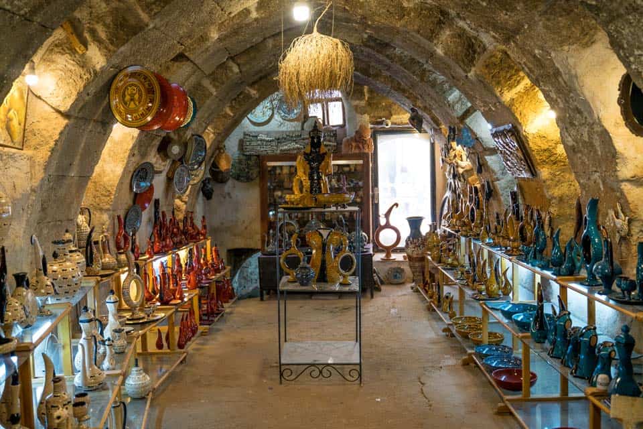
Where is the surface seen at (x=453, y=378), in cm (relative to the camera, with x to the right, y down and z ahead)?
(111, 137, 517)

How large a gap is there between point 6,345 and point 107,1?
2.15m

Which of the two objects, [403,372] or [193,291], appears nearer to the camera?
[403,372]

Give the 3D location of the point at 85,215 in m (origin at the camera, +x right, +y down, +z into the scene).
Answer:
(-1.90, 0.01, 4.97)

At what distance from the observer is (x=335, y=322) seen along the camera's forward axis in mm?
7258

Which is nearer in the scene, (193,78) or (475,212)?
(193,78)

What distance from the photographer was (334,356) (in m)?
5.29

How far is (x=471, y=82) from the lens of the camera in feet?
17.2

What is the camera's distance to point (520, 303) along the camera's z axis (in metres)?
4.93

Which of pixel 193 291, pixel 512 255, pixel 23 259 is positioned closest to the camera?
pixel 23 259

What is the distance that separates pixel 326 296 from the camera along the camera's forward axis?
8.89m

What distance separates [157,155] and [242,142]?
12.1ft

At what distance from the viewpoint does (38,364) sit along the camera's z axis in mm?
3488

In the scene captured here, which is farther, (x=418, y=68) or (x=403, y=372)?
(x=418, y=68)

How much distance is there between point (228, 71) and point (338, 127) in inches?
151

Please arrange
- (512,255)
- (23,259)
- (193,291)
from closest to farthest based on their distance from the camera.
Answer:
(23,259)
(512,255)
(193,291)

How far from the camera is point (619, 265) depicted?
3.42m

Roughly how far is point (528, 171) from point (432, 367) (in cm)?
190

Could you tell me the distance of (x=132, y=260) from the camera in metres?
4.76

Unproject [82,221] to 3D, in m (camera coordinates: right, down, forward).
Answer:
(-1.74, 0.05, 4.51)

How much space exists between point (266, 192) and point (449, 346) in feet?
14.7

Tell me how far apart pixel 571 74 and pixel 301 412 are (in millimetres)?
2901

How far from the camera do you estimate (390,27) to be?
5.07 m
